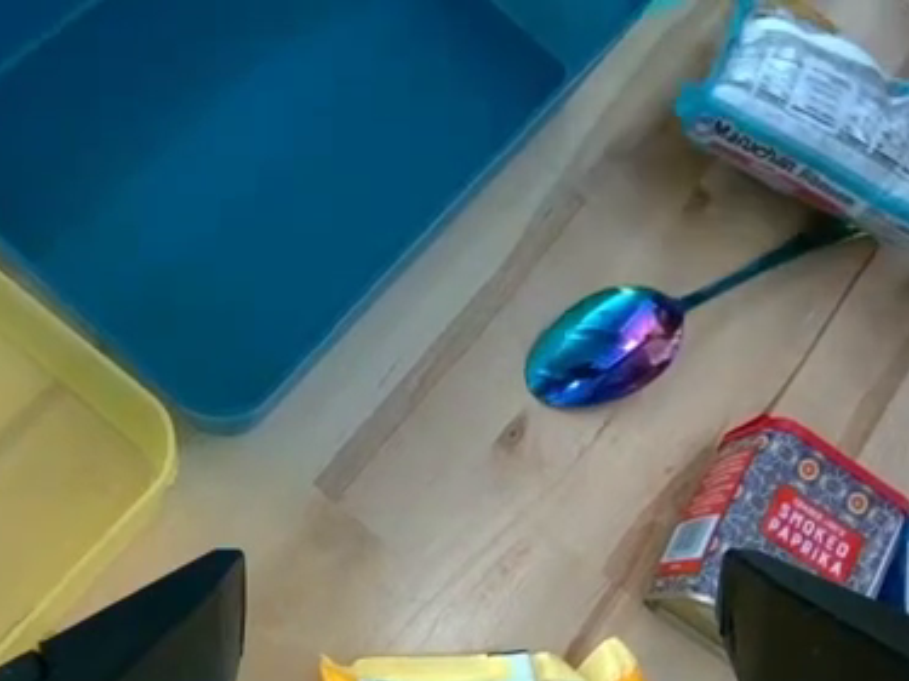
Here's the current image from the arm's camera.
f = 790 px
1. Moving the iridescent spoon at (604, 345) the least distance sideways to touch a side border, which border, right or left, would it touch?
Right
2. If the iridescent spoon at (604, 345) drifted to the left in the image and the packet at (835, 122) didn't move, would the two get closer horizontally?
No
